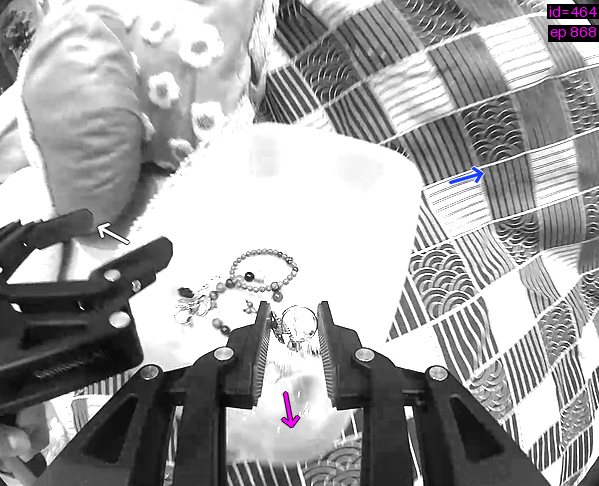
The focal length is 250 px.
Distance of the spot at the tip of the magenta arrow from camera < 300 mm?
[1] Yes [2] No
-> 1
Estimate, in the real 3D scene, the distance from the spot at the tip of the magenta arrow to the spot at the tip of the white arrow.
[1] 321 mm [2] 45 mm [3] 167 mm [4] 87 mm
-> 1
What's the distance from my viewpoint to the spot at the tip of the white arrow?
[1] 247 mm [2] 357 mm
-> 1
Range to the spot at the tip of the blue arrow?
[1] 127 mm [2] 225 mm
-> 2
